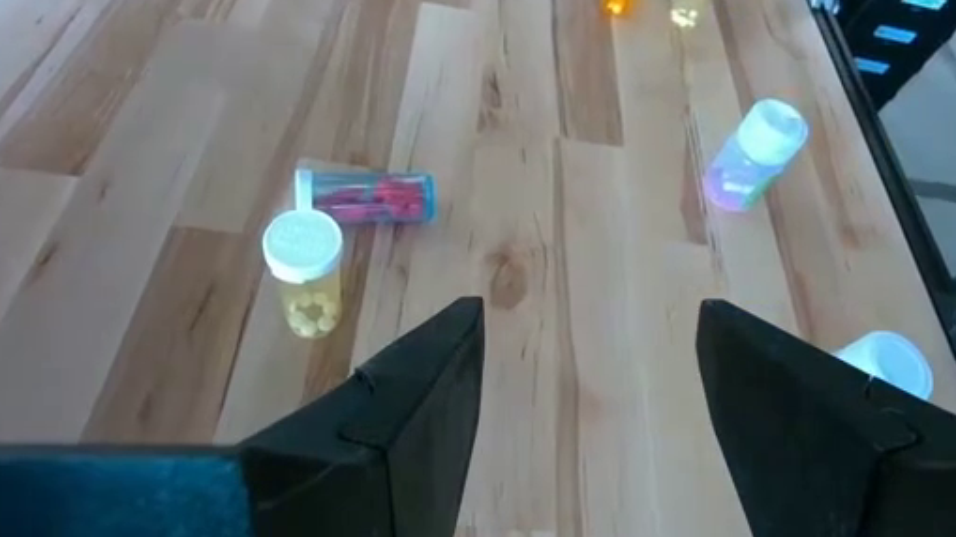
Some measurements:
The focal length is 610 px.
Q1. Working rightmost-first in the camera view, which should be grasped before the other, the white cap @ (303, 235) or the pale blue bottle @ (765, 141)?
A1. the pale blue bottle

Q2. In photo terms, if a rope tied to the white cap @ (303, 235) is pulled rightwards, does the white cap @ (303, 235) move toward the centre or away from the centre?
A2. toward the centre

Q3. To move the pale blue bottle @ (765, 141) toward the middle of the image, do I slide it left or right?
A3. left

